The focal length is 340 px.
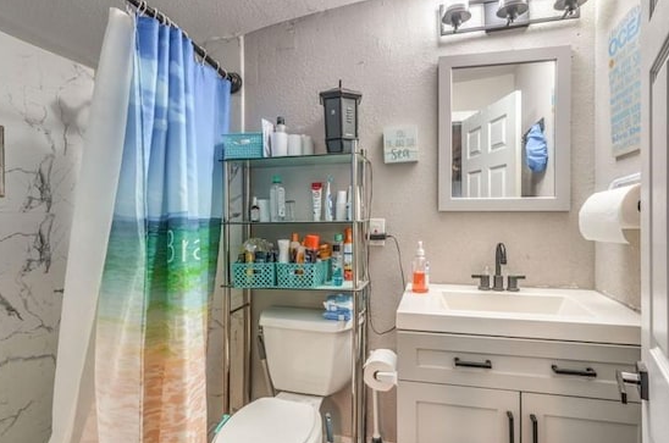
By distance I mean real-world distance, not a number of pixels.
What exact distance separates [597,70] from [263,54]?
5.08 feet

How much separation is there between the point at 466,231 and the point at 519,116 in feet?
1.79

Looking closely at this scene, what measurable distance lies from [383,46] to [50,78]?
61.5 inches

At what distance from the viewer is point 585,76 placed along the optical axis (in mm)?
1379

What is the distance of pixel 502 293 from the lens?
1.37 m

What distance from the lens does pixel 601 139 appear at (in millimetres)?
1293

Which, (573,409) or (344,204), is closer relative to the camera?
(573,409)

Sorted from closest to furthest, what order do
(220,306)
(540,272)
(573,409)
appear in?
(573,409)
(540,272)
(220,306)

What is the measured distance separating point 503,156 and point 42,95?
2.10 meters

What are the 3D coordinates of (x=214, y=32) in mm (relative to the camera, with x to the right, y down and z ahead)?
(-608, -967, 1783)

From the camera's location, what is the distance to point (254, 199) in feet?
5.55

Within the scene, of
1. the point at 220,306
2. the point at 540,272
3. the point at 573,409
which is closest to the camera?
the point at 573,409

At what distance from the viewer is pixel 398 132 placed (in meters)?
1.58

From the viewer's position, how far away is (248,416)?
4.30 feet

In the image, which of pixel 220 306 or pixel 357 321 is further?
pixel 220 306

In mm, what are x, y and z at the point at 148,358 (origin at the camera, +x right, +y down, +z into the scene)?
(-643, 476, 1206)

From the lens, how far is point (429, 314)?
42.6 inches

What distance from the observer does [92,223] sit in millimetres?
1108

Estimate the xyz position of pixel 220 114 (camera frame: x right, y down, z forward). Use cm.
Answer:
(-54, -51, 165)

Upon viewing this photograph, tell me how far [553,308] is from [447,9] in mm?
1328

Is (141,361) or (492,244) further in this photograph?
(492,244)

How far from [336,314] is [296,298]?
31cm

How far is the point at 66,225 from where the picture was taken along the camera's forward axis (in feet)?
5.62
